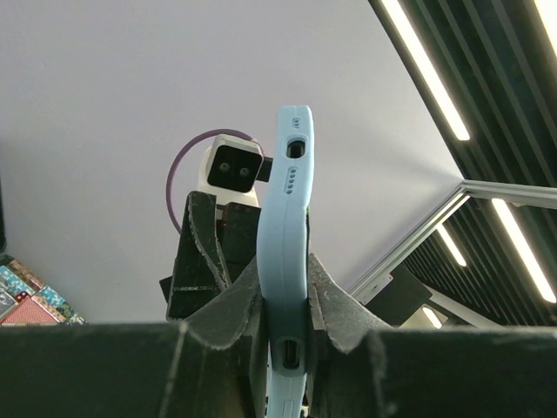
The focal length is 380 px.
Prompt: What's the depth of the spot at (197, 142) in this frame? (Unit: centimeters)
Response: 77.6 cm or so.

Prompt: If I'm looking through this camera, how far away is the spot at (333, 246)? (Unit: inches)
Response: It's about 35.3 in away.

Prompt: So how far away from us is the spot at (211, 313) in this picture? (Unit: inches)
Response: Roughly 3.4 in.

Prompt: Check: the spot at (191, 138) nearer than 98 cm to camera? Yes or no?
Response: yes

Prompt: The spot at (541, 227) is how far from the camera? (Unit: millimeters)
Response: It's roughly 2776 mm from the lens.

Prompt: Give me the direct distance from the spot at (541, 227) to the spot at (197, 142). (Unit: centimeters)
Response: Straight line: 298.2 cm.

